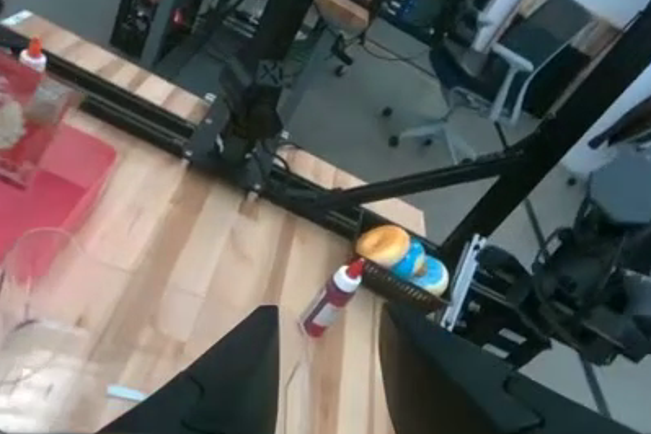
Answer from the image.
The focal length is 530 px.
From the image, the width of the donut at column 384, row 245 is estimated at 6 cm.
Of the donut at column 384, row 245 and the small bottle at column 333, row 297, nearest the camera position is the small bottle.
